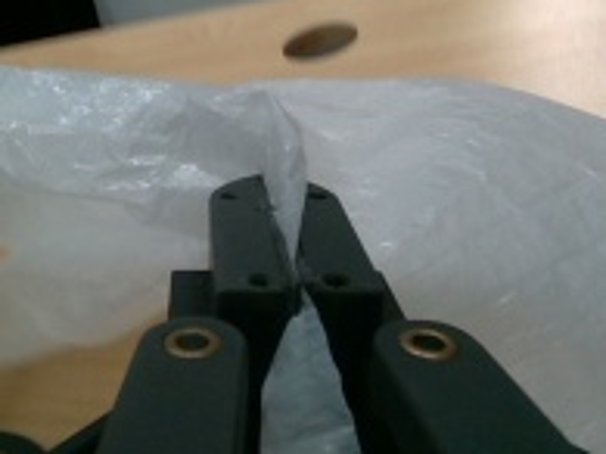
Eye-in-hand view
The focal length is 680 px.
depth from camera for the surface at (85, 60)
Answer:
51.1 centimeters.
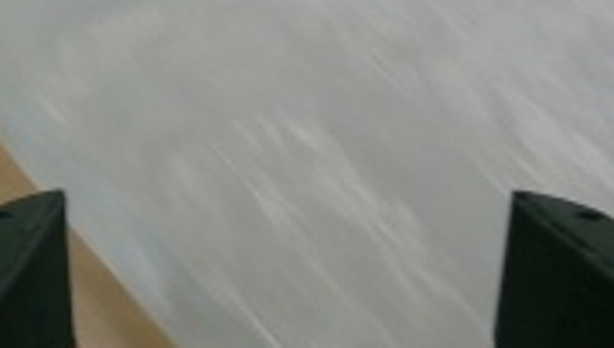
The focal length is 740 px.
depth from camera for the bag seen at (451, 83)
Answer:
19.2 centimeters.
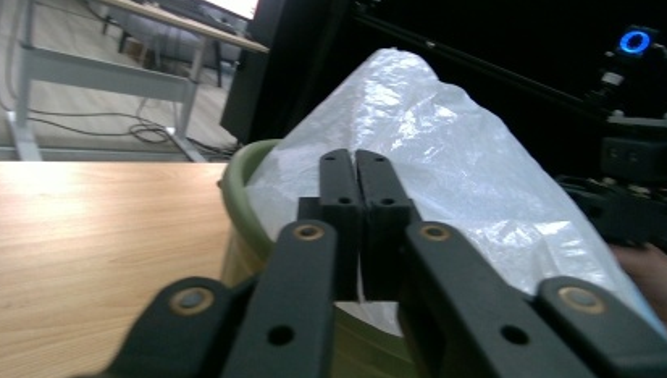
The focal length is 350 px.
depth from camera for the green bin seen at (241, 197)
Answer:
16.8 centimeters.
